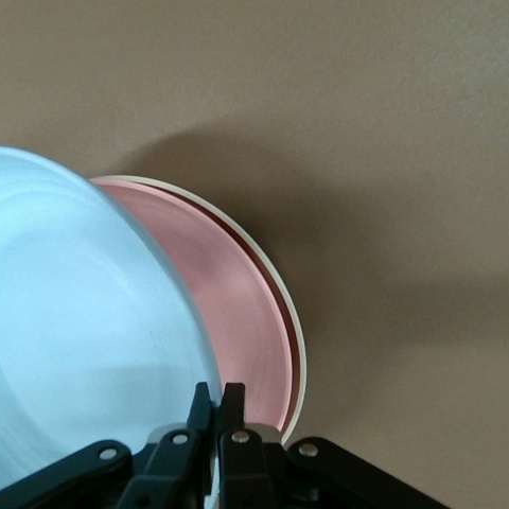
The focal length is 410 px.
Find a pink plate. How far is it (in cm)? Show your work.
Position in the image: (241, 297)
Edge pixels: (154, 180), (301, 407)
Size in pixels = sqrt((301 - 154)^2 + (407 - 180)^2) = 270 px
True size ≈ 13.7 cm
Depth = focal length * true size / size in pixels = 410 * 13.7 / 270 = 20.8 cm
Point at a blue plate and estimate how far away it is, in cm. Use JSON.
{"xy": [57, 338], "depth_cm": 20.5}
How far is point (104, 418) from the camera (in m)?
0.204
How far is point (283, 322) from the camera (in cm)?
19.9
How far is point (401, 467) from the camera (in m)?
0.228
